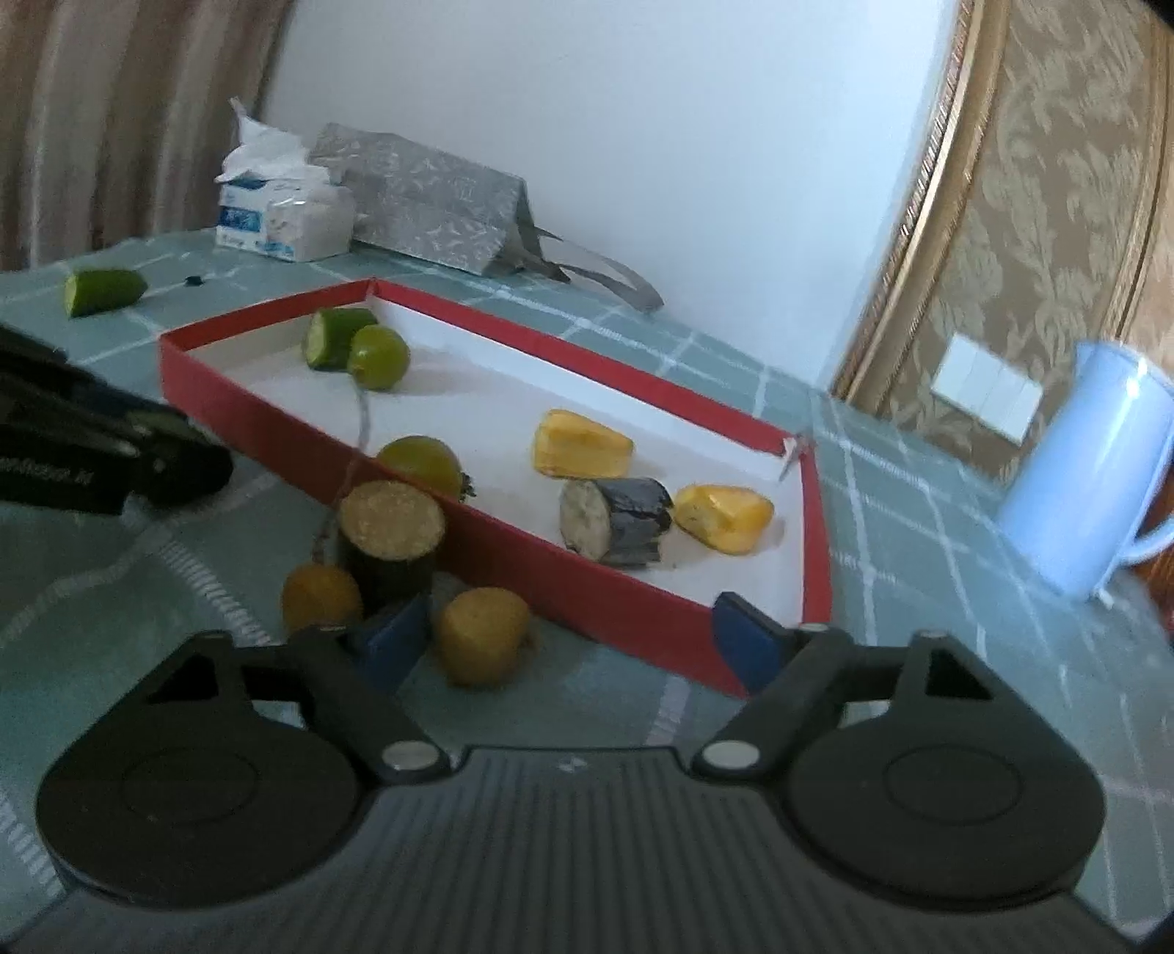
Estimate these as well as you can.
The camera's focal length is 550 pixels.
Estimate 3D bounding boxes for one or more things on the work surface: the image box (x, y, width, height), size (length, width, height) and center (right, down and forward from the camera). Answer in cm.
brown round fruit: [436, 588, 95, 99]; [2.4, 2.1, 2.5]; [-3.2, 5.0, 15.3] cm

